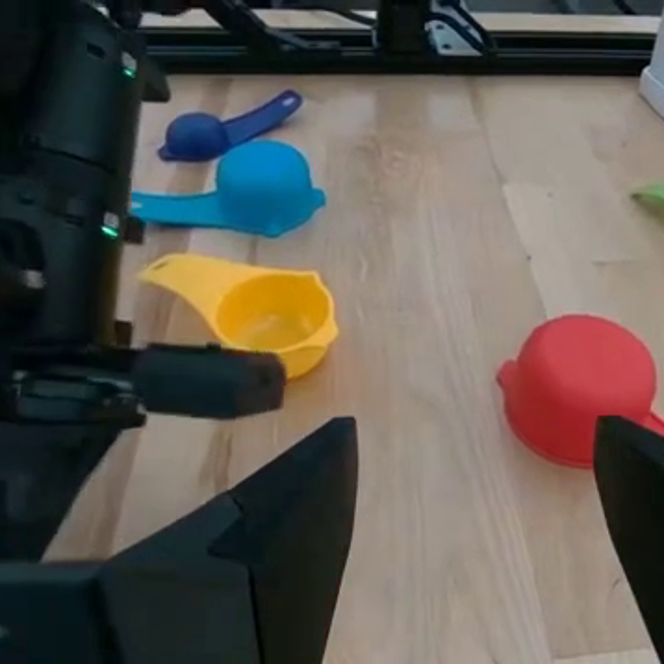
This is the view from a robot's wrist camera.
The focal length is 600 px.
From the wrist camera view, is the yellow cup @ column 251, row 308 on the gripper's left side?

Yes.

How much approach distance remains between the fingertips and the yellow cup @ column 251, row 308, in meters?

0.233

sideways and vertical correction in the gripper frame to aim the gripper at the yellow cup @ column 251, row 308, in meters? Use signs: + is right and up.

(-0.107, -0.051)

